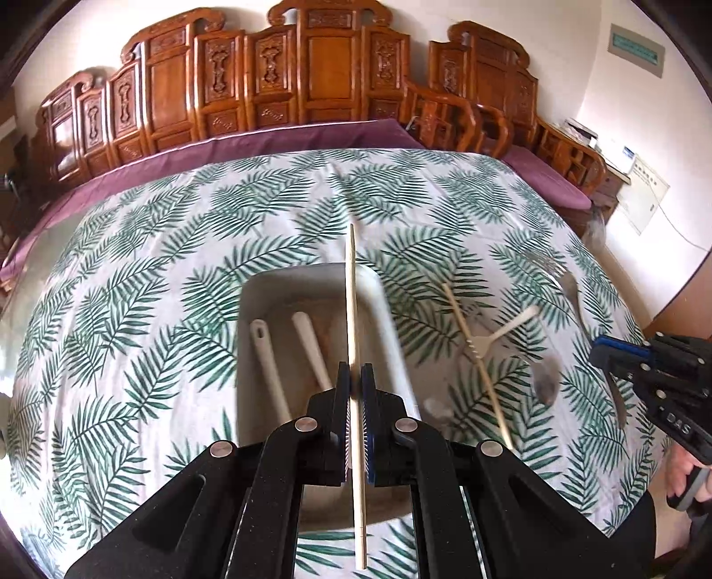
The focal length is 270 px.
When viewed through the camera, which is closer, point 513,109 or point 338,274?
point 338,274

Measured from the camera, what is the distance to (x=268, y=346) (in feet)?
0.771

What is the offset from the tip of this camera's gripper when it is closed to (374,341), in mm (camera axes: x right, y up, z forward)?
(18, -1, 124)

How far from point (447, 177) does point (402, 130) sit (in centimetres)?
61.1

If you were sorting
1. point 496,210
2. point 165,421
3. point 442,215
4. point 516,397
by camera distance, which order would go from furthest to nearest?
1. point 496,210
2. point 442,215
3. point 516,397
4. point 165,421

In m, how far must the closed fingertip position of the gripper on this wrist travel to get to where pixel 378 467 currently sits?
0.066

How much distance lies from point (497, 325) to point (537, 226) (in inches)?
11.38

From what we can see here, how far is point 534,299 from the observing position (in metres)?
0.309

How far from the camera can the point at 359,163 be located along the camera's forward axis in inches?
19.10

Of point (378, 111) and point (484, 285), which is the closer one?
point (484, 285)

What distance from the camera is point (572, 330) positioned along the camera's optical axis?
0.932ft

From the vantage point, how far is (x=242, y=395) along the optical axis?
17.4 centimetres

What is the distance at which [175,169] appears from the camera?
0.695m

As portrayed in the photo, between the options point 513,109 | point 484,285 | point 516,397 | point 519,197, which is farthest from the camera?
point 513,109

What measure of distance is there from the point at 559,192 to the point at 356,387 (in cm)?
114.3

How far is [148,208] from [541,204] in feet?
2.678

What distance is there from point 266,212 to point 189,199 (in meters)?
0.169

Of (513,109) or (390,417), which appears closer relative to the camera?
(390,417)

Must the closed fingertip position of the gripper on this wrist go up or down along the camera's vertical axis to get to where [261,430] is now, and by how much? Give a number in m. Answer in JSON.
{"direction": "down", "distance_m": 0.063}

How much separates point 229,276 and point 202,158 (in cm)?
73.3

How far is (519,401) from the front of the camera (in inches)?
8.93

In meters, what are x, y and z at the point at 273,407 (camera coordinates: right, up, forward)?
(-0.069, -0.087, 0.210)

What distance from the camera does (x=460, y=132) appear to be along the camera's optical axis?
0.700m

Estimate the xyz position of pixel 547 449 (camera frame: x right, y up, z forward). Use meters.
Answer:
(0.191, -0.146, 0.194)

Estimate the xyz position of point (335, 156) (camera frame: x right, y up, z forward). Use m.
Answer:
(-0.041, 0.298, 0.498)

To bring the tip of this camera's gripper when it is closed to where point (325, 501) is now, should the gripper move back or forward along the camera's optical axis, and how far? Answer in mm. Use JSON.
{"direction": "forward", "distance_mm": 36}

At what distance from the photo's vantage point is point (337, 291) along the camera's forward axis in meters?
0.263
